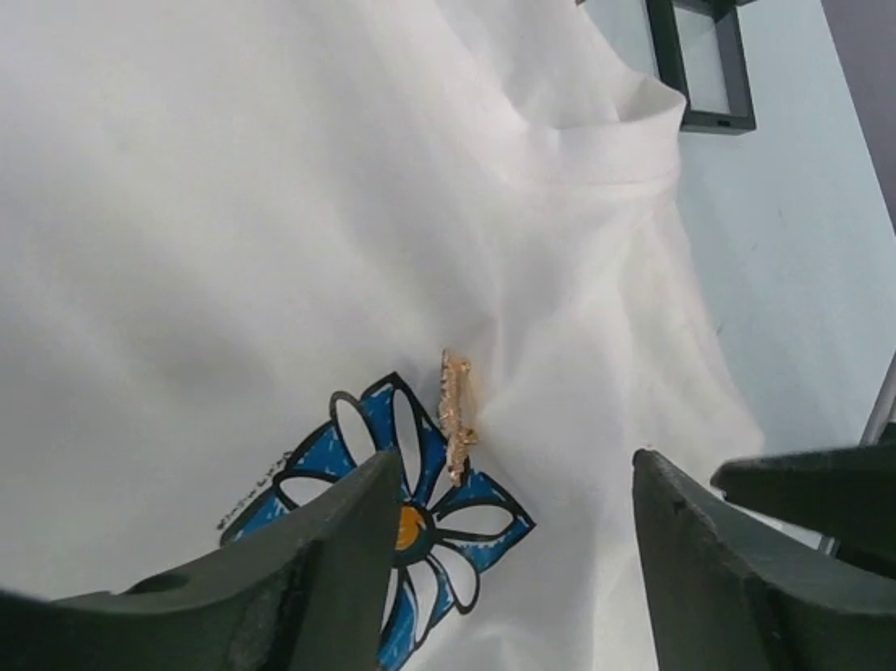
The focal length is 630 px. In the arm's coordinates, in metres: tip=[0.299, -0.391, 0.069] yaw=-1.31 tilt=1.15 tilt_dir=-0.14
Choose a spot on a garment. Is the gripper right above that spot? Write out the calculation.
Garment: pixel (270, 201)
Going straight down, the gripper lands at: (402, 468)
Error right in the image ≈ -0.042 m
Error up in the image ≈ 0.070 m
Image right, in the arm's axes = (cos(yaw), sin(yaw)) = (cos(-1.31), sin(-1.31)) = (0.258, -0.966)
Image up, in the arm's axes = (-sin(yaw), cos(yaw)) = (0.966, 0.258)
Move = error right · image right + error up · image up = -0.042 · (0.258, -0.966) + 0.070 · (0.966, 0.258) = (0.057, 0.059) m
New position = tip + move = (0.299, -0.391) + (0.057, 0.059) = (0.356, -0.332) m
Distance to move = √(0.057² + 0.059²) = 0.082 m
Lined up (within 0.02 m)? 0.082 ≥ 0.02, so no
